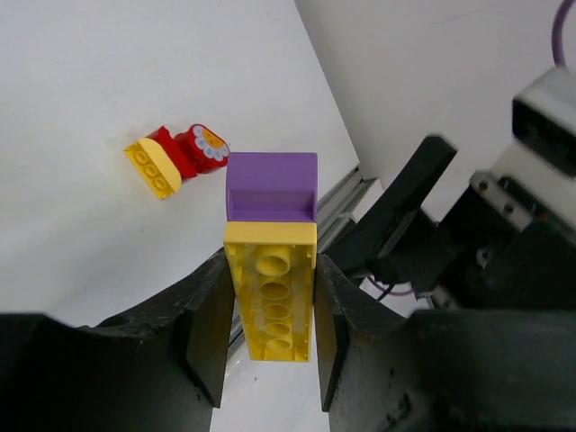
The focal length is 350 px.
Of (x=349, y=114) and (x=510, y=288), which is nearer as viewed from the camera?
(x=510, y=288)

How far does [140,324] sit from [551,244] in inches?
7.65

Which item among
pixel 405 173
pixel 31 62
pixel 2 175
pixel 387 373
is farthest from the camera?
pixel 31 62

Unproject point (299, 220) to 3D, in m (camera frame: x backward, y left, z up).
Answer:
(-0.123, -0.004, -0.001)

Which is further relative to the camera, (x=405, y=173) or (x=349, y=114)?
(x=349, y=114)

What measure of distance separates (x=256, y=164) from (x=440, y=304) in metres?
0.189

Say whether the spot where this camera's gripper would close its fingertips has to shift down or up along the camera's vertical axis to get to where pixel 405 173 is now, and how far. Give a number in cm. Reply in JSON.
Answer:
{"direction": "up", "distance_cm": 4.7}

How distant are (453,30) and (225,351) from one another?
0.735 metres

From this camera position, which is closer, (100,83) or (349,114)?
(100,83)

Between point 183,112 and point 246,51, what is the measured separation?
19.6 cm

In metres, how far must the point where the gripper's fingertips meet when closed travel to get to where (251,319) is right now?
0.030

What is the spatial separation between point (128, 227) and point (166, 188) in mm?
56

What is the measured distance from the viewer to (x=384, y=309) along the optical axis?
85 mm

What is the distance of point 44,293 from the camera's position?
282 mm

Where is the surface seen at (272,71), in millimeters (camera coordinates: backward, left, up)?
(-604, 27, 253)

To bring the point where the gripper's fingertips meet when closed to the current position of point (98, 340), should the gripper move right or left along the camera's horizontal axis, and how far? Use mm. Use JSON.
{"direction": "left", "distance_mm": 17}

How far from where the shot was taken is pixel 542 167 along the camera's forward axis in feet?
0.630

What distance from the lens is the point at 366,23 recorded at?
716mm

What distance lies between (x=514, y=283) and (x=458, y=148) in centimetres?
61.3

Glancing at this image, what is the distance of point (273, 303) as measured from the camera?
146 millimetres

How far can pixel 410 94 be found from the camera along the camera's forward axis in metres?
0.733

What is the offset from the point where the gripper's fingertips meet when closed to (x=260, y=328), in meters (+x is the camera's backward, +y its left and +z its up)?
(-0.014, 0.007, -0.034)

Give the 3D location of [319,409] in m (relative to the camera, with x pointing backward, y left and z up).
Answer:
(-0.520, -0.047, -0.281)

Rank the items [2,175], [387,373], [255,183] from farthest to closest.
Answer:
[2,175] > [255,183] > [387,373]

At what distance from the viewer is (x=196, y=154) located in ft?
1.318

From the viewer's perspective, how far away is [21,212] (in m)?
0.282

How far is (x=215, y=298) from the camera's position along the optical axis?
0.341ft
